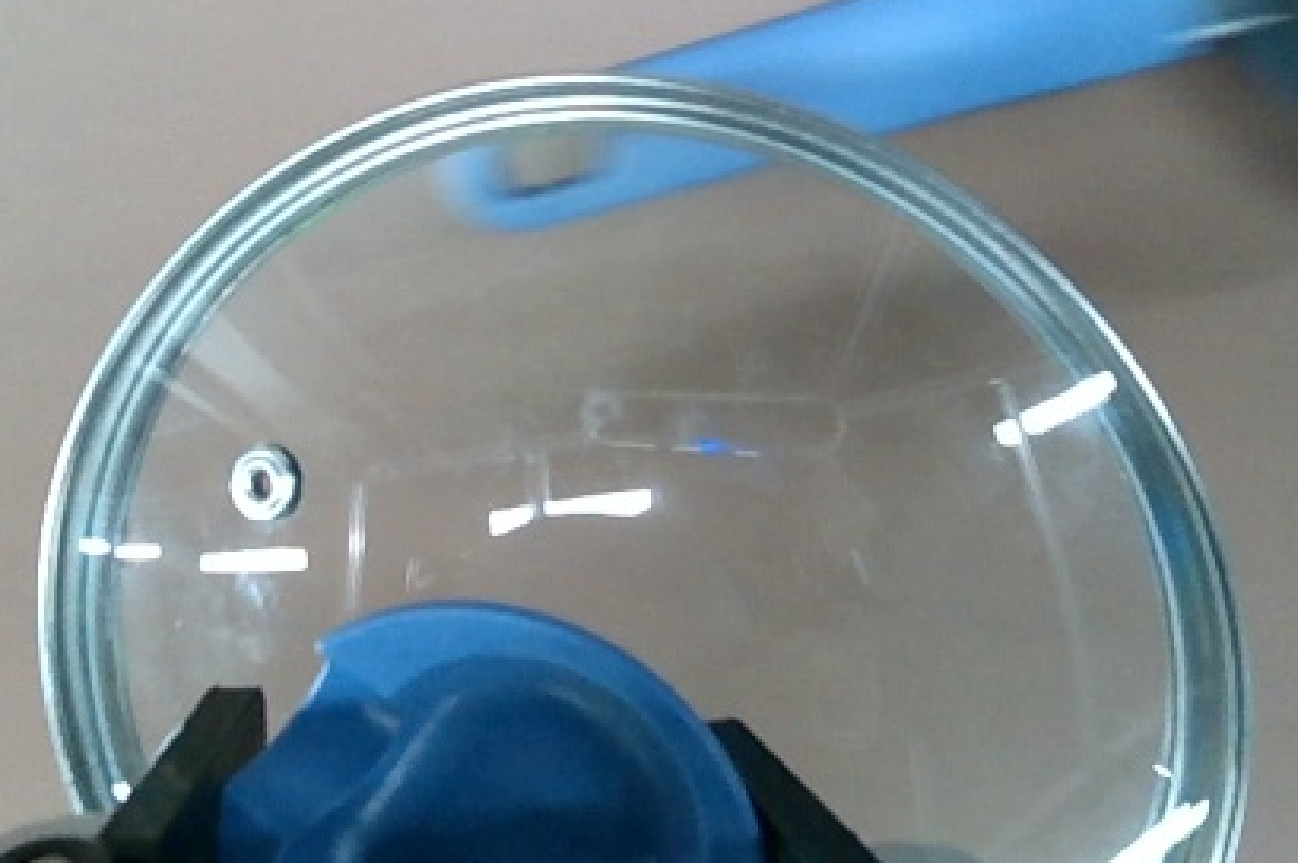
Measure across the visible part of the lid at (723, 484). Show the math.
Physical span ≈ 17.0 cm
Edges: (78, 410), (1213, 541)
Span in the image = √((1213 - 78)² + (541 - 410)²) = 1143 px
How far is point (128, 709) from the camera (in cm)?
19.6
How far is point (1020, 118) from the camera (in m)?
0.342
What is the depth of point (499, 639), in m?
0.136
